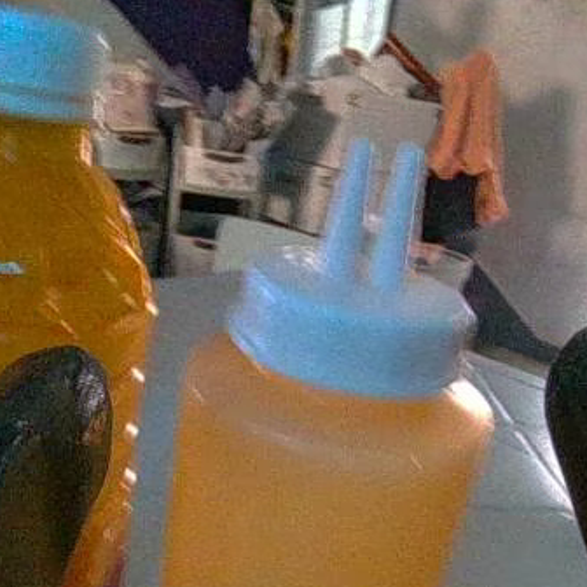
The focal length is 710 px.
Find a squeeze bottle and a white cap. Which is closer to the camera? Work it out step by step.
Squeeze bottle: pixel (332, 435), depth ~ 10.8 cm
White cap: pixel (27, 63), depth ~ 13.8 cm
Compare the depths: 10.8 < 13.8
Closer: squeeze bottle
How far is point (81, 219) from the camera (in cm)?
15.2
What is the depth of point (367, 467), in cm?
10.8
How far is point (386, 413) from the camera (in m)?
0.112
